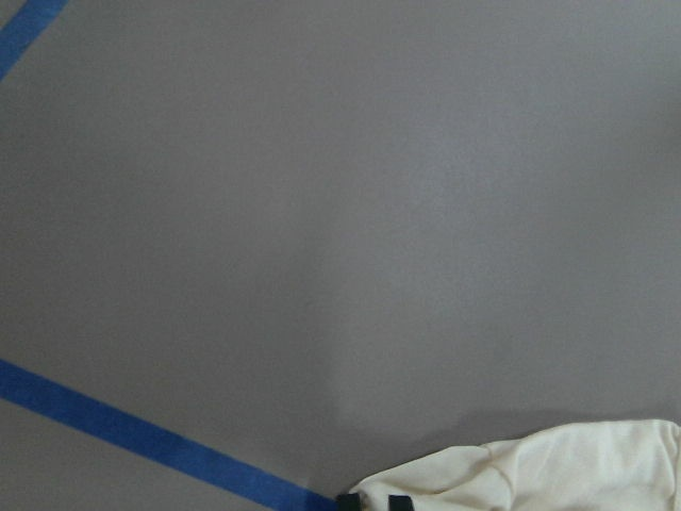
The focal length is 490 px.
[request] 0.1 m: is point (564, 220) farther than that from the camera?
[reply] Yep
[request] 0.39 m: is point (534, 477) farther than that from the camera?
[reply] Nope
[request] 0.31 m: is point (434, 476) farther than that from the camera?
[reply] Nope
